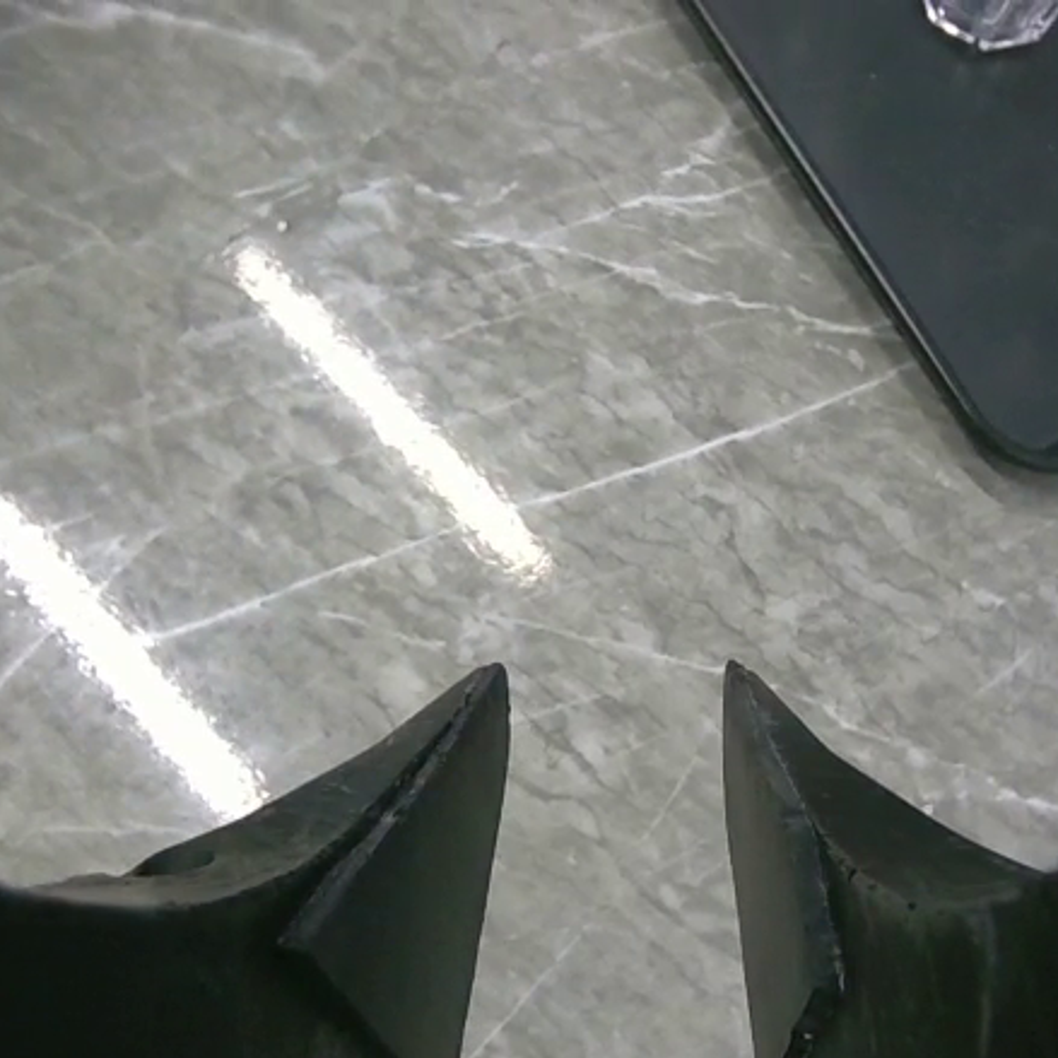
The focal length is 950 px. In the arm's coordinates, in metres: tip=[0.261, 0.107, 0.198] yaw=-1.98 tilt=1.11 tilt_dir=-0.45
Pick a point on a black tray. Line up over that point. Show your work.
Black tray: at (989, 181)
Going straight down, the gripper lands at: (594, 752)
Offset right in the picture ≈ 0.162 m
Offset up in the picture ≈ 0.236 m
Picture right, in the arm's axes = (cos(yaw), sin(yaw)) = (cos(-1.98), sin(-1.98)) = (-0.398, -0.917)
Picture up, in the arm's axes = (-sin(yaw), cos(yaw)) = (0.917, -0.398)
Move = offset right × picture right + offset up × picture up = 0.162 × (-0.398, -0.917) + 0.236 × (0.917, -0.398) = (0.152, -0.242) m
Target = tip + move = (0.261, 0.107) + (0.152, -0.242) = (0.413, -0.135) m
Length of the move = √(0.152² + (-0.242)²) = 0.286 m
Lined up already (within 0.02 m)? 0.286 ≥ 0.02, so no
